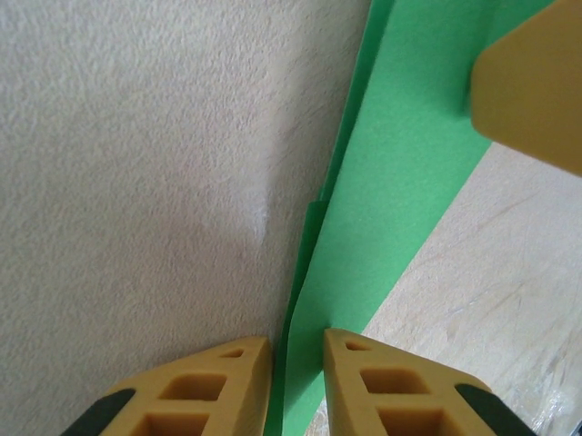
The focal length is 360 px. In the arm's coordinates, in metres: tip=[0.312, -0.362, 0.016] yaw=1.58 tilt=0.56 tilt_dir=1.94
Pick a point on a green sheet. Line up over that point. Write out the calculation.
Green sheet: pixel (415, 149)
Spot straight below the gripper: (290, 344)
Gap right in the picture ≈ 0.028 m
Gap up in the picture ≈ 0.051 m
Picture right, in the arm's axes = (cos(yaw), sin(yaw)) = (cos(1.58), sin(1.58)) = (-0.009, 1.000)
Picture up, in the arm's axes = (-sin(yaw), cos(yaw)) = (-1.000, -0.009)
Move = gap right × picture right + gap up × picture up = 0.028 × (-0.009, 1.000) + 0.051 × (-1.000, -0.009) = (-0.051, 0.028) m
New position = tip + move = (0.312, -0.362) + (-0.051, 0.028) = (0.261, -0.334) m
Distance to move = √((-0.051)² + 0.028²) = 0.058 m
Lined up before moving (within 0.02 m)? 0.058 ≥ 0.02, so no
